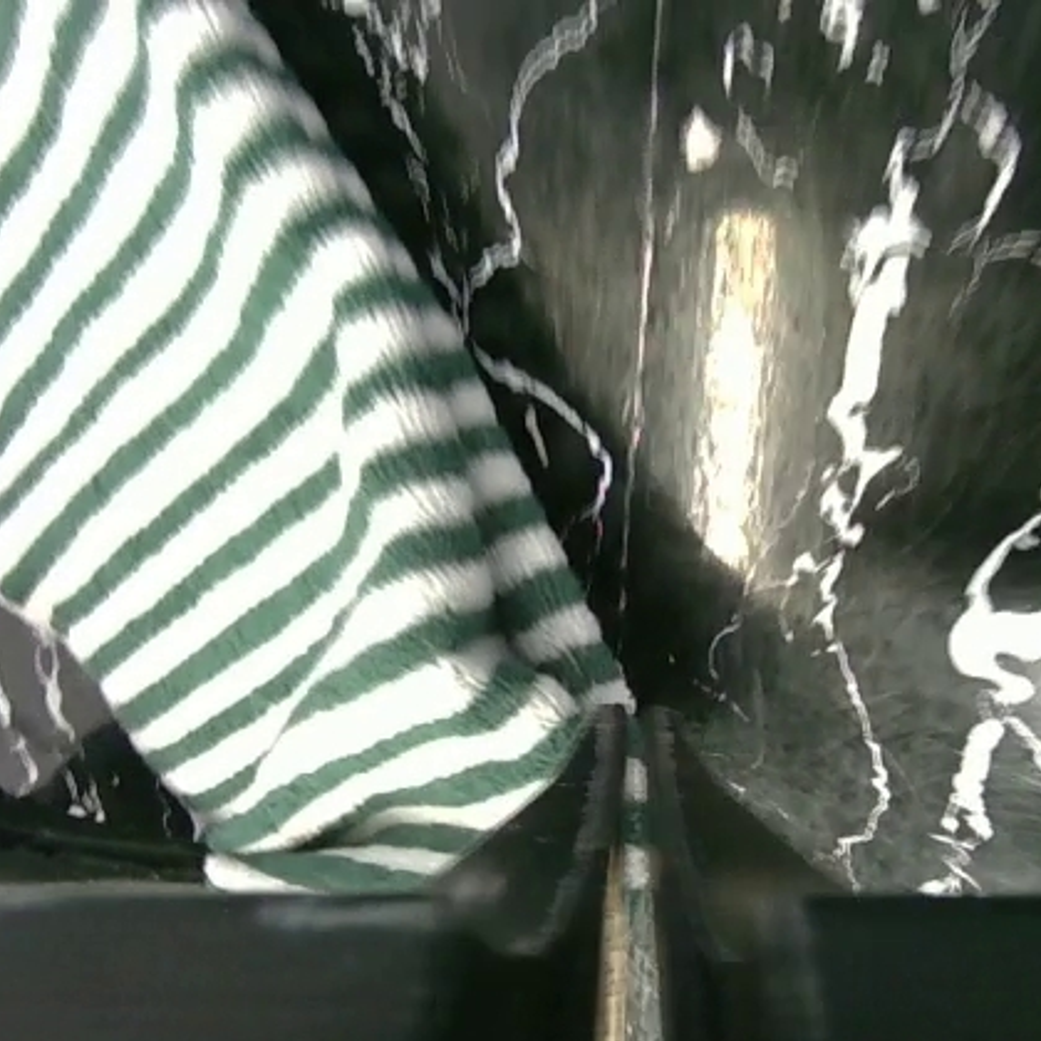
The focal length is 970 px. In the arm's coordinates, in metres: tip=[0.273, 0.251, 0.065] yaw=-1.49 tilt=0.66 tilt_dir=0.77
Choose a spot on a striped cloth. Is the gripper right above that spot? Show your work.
Striped cloth: at (192, 402)
Spot straight below the gripper: (754, 614)
Offset right in the picture: about -0.123 m
Offset up in the picture: about 0.038 m
Picture right, in the arm's axes = (cos(yaw), sin(yaw)) = (cos(-1.49), sin(-1.49)) = (0.081, -0.997)
Picture up, in the arm's axes = (-sin(yaw), cos(yaw)) = (0.997, 0.081)
Move = offset right * picture right + offset up * picture up = -0.123 * (0.081, -0.997) + 0.038 * (0.997, 0.081) = (0.028, 0.126) m
Goal = tip + move = (0.273, 0.251) + (0.028, 0.126) = (0.301, 0.377) m
Distance to move = sqrt(0.028^2 + 0.126^2) = 0.129 m
Lined up (within 0.02 m)? 0.129 >= 0.02, so no
